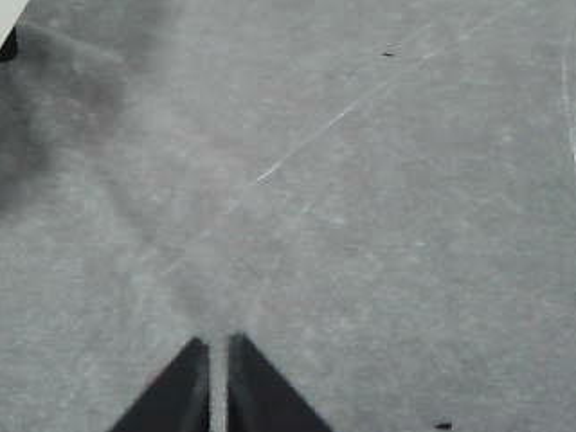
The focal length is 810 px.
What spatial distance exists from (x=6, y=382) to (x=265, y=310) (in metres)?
0.09

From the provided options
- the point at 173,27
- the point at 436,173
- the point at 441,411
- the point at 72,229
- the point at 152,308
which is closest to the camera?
the point at 441,411

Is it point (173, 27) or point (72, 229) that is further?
point (173, 27)

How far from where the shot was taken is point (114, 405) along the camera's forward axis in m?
0.25

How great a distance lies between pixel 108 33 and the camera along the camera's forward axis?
0.44 metres

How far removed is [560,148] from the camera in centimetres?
38.4

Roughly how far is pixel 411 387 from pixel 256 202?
0.10 meters

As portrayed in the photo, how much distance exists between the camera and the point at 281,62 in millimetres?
427

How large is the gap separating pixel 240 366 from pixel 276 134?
27.1cm

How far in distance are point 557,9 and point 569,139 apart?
0.492 feet

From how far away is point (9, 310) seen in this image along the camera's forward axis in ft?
0.90

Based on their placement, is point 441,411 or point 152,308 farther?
point 152,308

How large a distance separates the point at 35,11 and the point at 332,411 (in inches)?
12.03

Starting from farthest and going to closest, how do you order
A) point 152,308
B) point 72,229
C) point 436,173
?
point 436,173
point 72,229
point 152,308

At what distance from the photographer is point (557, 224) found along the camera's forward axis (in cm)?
34.0

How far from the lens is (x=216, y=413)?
25.1cm

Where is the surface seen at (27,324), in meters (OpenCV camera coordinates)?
(-0.088, 0.037, 0.270)

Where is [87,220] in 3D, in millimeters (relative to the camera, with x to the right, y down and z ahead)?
(-79, 2, 315)

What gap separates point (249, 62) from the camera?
1.392ft

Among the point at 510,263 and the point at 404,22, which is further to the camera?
the point at 404,22

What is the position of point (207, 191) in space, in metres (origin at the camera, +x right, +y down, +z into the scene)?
(-0.033, -0.010, 0.335)

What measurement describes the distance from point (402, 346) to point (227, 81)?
182 mm

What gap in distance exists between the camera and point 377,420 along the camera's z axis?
0.841 ft
